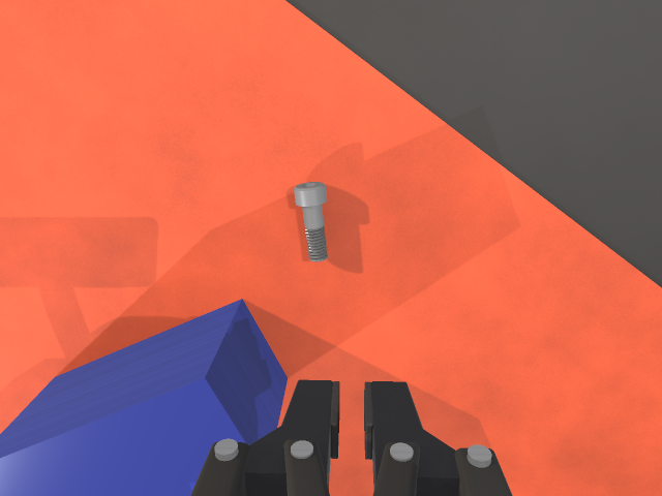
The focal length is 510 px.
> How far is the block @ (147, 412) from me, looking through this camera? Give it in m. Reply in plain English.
Close to 0.217 metres.
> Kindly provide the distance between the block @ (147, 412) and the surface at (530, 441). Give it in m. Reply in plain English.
Straight line: 0.219 metres.
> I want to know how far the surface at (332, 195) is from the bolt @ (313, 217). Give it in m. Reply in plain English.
About 0.017 metres apart.
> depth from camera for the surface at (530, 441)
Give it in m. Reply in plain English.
Roughly 0.304 metres.
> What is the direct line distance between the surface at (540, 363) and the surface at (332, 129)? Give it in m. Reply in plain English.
My estimate is 0.172 metres.
